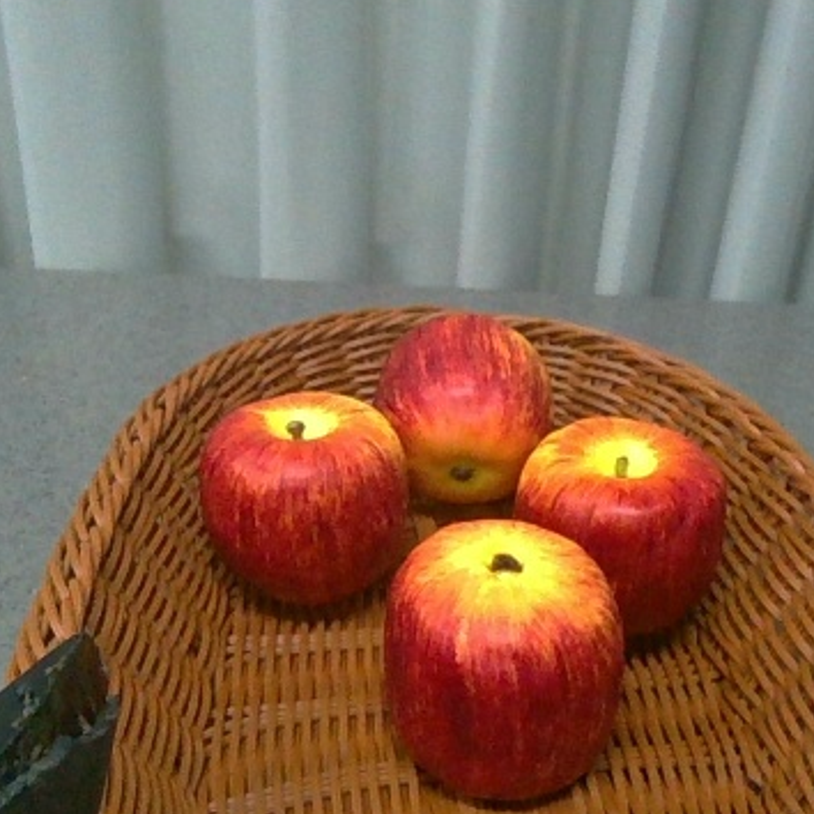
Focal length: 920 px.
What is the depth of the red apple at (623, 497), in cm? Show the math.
Actual size ≈ 6.8 cm
Endpoints: (561, 430), (706, 587)
Size in pixels = √((706 - 561)² + (587 - 430)²) = 214 px
Depth = focal length × actual size / size in pixels = 920 × 6.8 / 214 = 29.2 cm
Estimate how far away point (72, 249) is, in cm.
65.3
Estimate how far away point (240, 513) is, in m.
0.29
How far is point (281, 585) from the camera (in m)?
0.30
